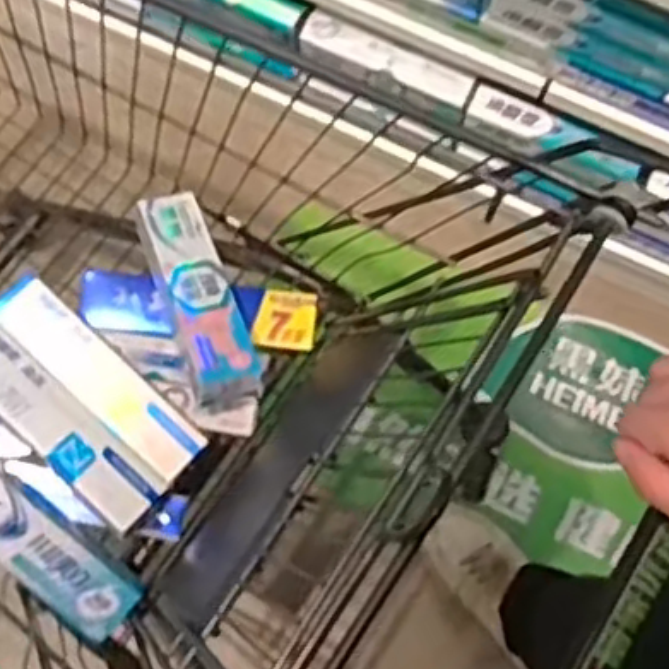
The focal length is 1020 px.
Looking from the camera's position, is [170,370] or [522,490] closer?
[170,370]

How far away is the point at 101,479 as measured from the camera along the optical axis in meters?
0.920

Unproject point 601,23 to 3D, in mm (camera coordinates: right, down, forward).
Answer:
(291, -339, 1079)

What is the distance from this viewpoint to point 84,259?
3.856 ft

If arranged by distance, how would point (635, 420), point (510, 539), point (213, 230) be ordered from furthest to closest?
point (510, 539) → point (213, 230) → point (635, 420)

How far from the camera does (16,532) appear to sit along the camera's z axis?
901mm

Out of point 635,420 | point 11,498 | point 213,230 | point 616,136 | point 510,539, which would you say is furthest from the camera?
point 510,539

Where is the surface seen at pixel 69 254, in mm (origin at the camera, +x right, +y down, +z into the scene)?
(-309, -95, 1194)

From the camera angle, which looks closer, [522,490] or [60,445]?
[60,445]

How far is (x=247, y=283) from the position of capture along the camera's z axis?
106.6 cm

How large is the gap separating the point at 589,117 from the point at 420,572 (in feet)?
2.110

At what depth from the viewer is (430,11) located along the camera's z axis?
3.863ft

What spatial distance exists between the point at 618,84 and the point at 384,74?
0.297 meters

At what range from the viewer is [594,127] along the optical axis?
1223mm

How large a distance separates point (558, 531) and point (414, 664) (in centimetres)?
26.7

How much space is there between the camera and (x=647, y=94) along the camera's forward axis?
3.764ft

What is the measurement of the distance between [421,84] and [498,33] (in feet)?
0.481

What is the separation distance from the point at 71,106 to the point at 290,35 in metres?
0.384

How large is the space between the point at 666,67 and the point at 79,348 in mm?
691

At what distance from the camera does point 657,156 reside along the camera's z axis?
120.9 cm

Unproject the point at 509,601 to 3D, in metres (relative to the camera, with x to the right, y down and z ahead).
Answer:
(0.220, 0.335, 1.304)

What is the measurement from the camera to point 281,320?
102.6 centimetres

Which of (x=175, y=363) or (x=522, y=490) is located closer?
(x=175, y=363)
